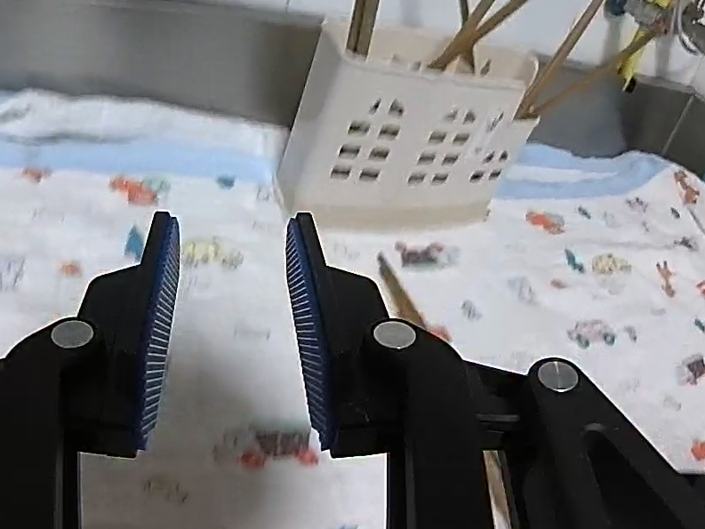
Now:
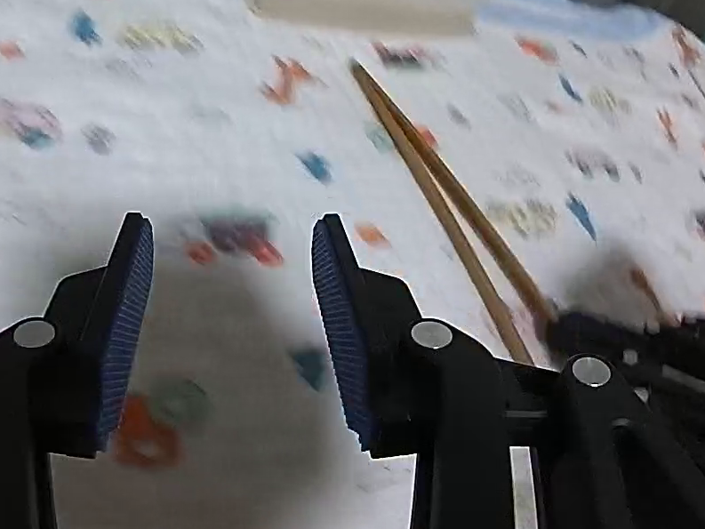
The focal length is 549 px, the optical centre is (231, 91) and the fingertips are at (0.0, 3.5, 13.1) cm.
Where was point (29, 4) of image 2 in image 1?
[81, 216]
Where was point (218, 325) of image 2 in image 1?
[269, 513]
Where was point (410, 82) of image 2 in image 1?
[428, 280]
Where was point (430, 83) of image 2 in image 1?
[446, 279]
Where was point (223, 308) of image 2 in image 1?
[272, 497]
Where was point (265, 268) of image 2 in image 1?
[306, 467]
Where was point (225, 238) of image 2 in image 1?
[272, 445]
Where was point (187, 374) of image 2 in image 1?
out of view
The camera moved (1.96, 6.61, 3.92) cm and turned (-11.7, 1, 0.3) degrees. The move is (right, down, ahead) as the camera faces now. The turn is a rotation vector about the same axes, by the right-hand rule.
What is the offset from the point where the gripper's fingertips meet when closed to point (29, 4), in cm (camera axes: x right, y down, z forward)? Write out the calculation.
In image 1: (81, 216)
Lens distortion: too large to triangulate
Depth ≈ 32.5 cm
Right of the camera ≈ -12.7 cm
Down from the camera ≈ -5.5 cm
From the fingertips = (right, down, depth) − fingertips = (-12.7, -5.5, 32.5) − (0.0, 3.5, 13.1) = (-12.7, -9.0, 19.4) cm
Between the fingers? no
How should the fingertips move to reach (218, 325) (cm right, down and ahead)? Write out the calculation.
In image 1: (269, 513)
Lens distortion: too large to triangulate
Depth ≈ 19.9 cm
Right of the camera ≈ -0.5 cm
Down from the camera ≈ 9.1 cm
From the fingertips = (right, down, depth) − fingertips = (-0.5, 9.1, 19.9) − (0.0, 3.5, 13.1) = (-0.5, 5.6, 6.8) cm
Between the fingers? no
